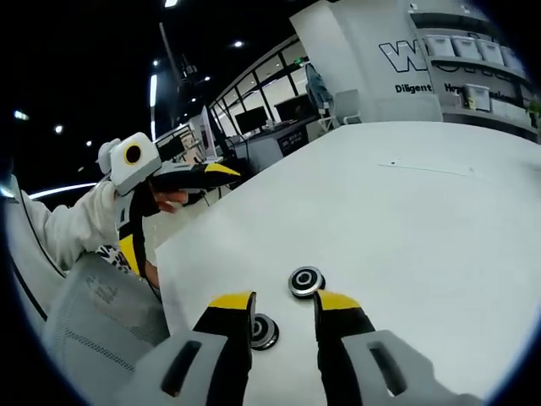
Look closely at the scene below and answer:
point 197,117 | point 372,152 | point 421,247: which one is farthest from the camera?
point 197,117

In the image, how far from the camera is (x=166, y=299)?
0.27 meters

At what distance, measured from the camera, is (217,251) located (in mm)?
350

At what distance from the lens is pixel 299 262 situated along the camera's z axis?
250 millimetres

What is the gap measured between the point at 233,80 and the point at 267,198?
14.621ft

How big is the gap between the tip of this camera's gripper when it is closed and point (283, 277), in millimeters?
116

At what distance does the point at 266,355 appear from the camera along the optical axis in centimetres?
14.5

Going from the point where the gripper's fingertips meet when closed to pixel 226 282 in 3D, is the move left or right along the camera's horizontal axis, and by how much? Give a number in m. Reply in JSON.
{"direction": "left", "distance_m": 0.089}

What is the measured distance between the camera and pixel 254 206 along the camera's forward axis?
18.28 inches

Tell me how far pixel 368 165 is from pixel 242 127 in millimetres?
2345

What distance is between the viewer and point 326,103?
6.574 feet

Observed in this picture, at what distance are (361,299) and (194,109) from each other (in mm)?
5501

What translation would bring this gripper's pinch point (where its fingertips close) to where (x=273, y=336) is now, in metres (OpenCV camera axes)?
(-0.009, 0.072, 0.028)

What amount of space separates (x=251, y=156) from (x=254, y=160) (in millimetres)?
71

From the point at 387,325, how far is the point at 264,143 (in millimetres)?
2218

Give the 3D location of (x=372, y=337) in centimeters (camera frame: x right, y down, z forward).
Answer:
(3.6, 4.9, 4.9)

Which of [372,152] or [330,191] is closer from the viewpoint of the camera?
[330,191]

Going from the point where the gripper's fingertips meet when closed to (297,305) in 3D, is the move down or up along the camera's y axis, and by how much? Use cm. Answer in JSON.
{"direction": "down", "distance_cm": 5.4}

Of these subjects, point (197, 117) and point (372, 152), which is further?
point (197, 117)

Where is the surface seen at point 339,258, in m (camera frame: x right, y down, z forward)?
(0.083, 0.068, 0.228)

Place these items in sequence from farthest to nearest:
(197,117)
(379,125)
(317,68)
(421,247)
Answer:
(197,117)
(317,68)
(379,125)
(421,247)

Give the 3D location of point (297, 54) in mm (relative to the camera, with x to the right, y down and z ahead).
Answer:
(368, -2914, 2455)

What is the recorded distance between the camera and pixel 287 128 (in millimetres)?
2012

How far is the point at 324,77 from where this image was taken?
6.417 ft

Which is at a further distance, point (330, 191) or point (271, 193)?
point (271, 193)

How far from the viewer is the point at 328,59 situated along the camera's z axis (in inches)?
69.28

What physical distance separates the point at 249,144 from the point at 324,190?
6.968ft
